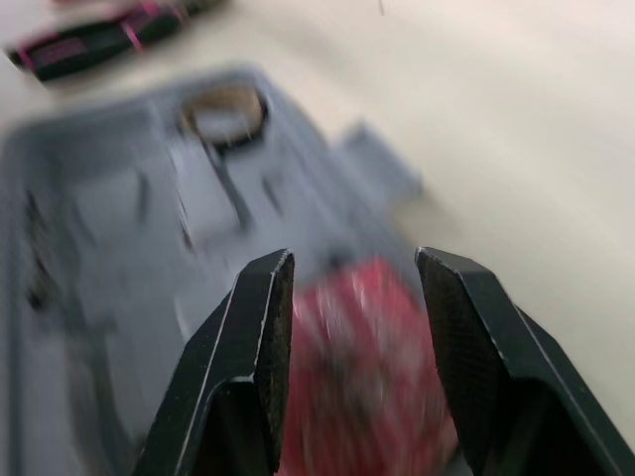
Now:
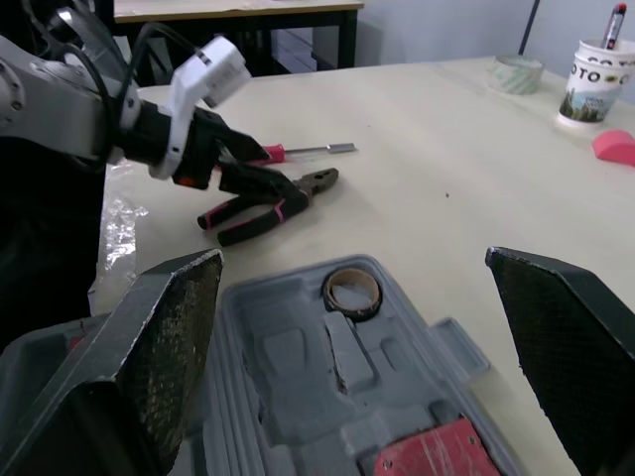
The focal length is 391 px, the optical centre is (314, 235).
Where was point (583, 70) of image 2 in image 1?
out of view
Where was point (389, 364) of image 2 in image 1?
[270, 203]
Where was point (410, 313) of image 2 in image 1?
[306, 132]
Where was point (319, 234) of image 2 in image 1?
[192, 60]
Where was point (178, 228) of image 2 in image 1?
out of view
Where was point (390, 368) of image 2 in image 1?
[271, 209]
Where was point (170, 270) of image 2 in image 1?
on the gripper
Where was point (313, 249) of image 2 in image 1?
[179, 78]
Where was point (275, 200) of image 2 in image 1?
[127, 22]
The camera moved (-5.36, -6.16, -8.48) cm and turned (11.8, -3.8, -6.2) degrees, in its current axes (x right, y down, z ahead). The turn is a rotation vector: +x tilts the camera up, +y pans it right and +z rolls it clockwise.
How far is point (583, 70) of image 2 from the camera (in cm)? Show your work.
In image 1: out of view, so can't triangulate
Depth ≈ 48.1 cm
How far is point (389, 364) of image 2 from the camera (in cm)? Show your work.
In image 1: (270, 203)
Lens distortion: small
Without the rotation = (270, 203) rotated by (-11.8, 3.8, 6.2) degrees = (295, 281)
Parallax in x = 295 − 389 = -94 px
Pixels from centre = 295 − 314 = -19 px
Depth = (focal length × move right − pixels from centre × move ahead) ÷ parallax = (391 × (-5.36) − (-19) × (-8.48)) ÷ (-94) = (-2095.76 − 161.12) ÷ (-94) = -2256.88 ÷ (-94) = 24.0 cm
